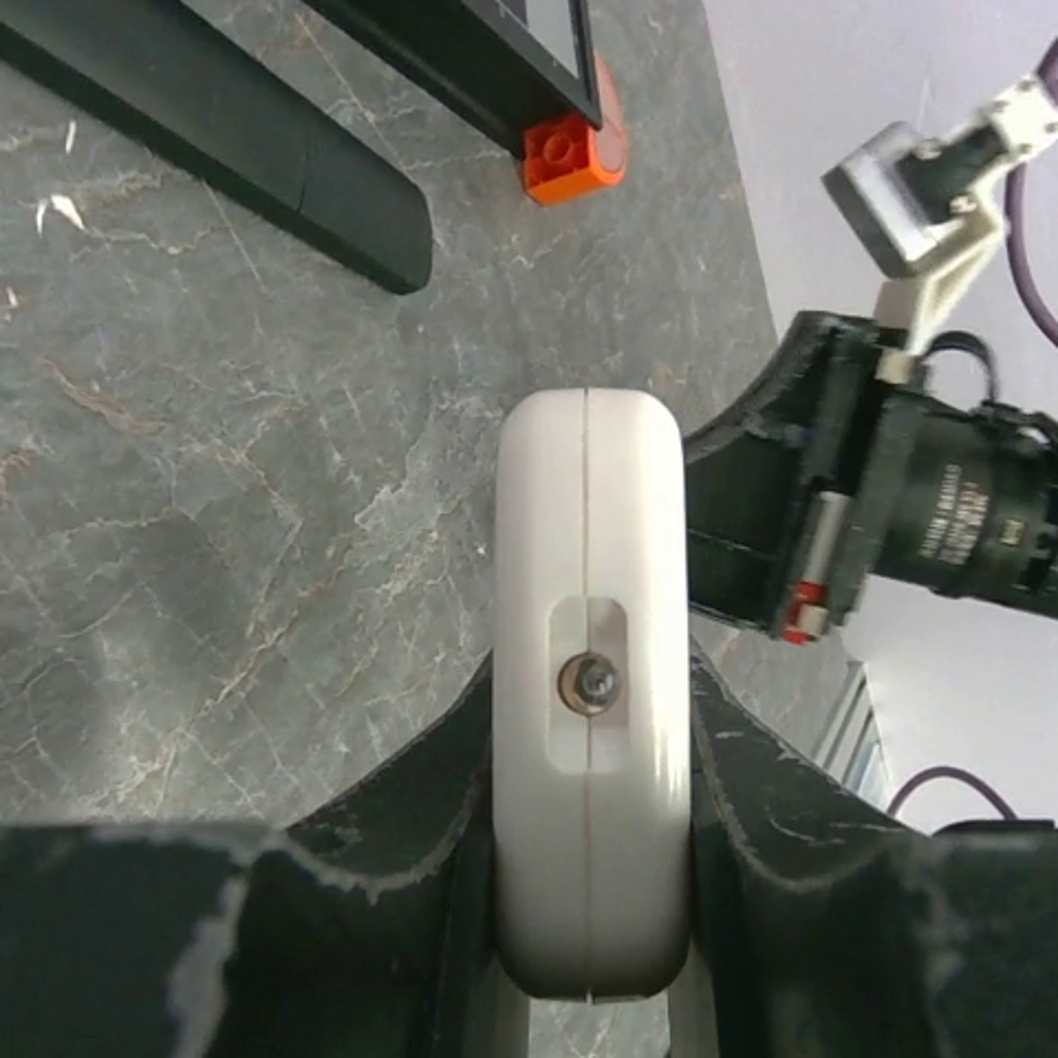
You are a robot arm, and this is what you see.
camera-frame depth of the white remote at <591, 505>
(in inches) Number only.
3.1

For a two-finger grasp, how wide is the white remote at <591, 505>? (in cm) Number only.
1.6

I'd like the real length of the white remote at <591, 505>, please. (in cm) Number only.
5.2

